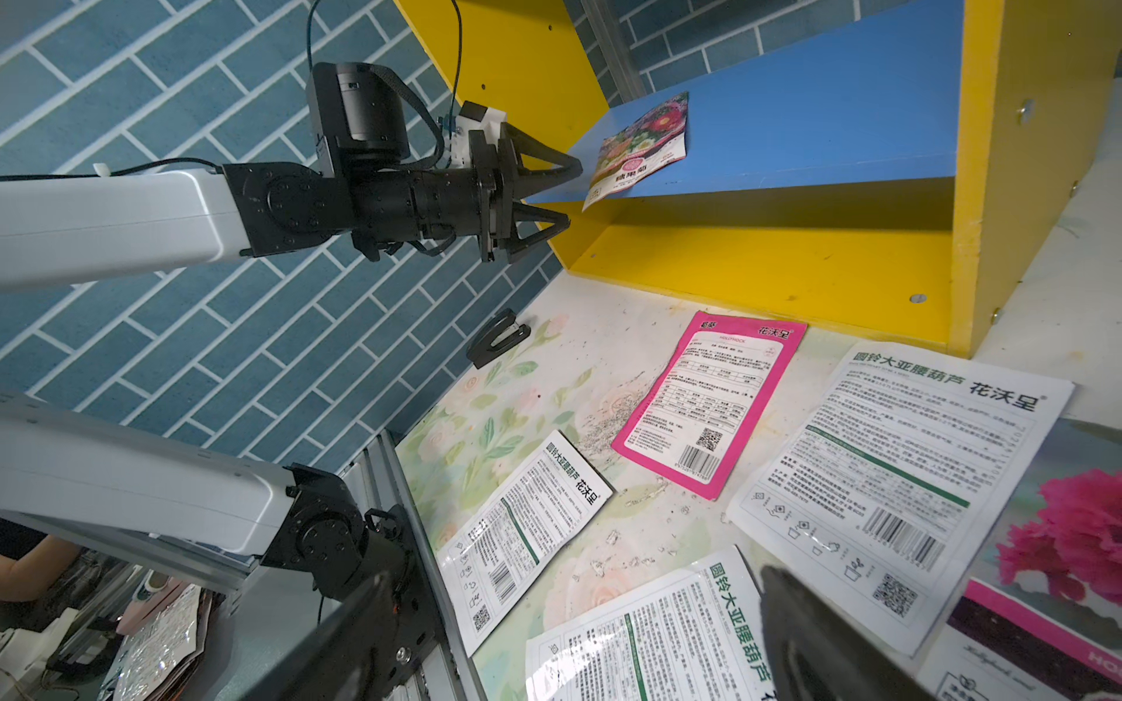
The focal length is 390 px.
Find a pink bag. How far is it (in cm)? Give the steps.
Pixel: (710, 395)
Edge pixels: (662, 475), (746, 318)
Size in the image = √((746 − 662)² + (475 − 318)²) = 178 px
True size ≈ 17.0 cm
Depth = focal length × true size ÷ size in the image = 390 × 17.0 ÷ 178 = 37.2 cm
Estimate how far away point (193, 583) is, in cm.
57.6
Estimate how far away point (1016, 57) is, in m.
0.167
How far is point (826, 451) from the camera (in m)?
0.278
